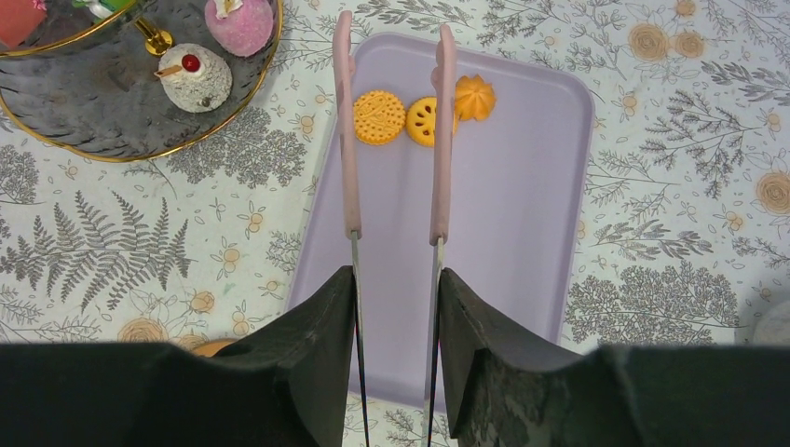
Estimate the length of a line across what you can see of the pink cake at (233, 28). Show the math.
True span ≈ 5.2 cm
Endpoints: (208, 28), (273, 28)
Apparent span = 273 − 208 = 65 px
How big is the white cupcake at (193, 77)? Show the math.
True span ≈ 5.5 cm
Endpoints: (176, 106), (211, 51)
Apparent span = √((211 − 176)² + (106 − 51)²) = 65 px
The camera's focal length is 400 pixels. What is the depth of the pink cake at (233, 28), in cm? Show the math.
Depth = focal length × true span ÷ apparent span = 400 × 5.2 ÷ 65 = 32.0 cm
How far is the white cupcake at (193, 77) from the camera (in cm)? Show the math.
Depth = focal length × true span ÷ apparent span = 400 × 5.5 ÷ 65 = 33.8 cm
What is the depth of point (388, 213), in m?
0.344
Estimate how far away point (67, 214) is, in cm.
33.5
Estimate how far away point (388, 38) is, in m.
0.362
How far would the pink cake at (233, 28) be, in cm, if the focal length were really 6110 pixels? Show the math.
Depth = focal length × true span ÷ apparent span = 6110 × 5.2 ÷ 65 = 488.8 cm
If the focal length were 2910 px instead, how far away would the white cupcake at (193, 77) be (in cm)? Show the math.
Depth = focal length × true span ÷ apparent span = 2910 × 5.5 ÷ 65 = 246.2 cm
